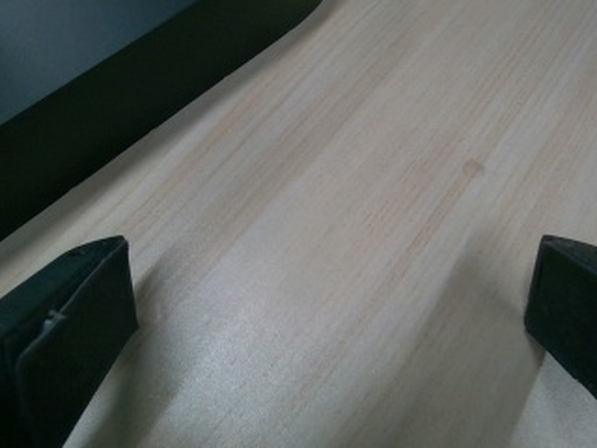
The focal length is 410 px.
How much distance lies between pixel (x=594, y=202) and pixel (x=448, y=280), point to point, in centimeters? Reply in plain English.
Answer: approx 5.1 cm
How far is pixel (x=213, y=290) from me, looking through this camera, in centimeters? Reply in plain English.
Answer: Somewhere near 10.0 cm.
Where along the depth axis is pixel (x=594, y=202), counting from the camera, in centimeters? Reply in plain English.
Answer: Looks like 11.5 cm.
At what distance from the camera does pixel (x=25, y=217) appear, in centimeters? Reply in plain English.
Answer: It's roughly 10.4 cm from the lens.
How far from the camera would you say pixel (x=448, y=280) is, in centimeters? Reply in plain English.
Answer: Around 10.3 cm.
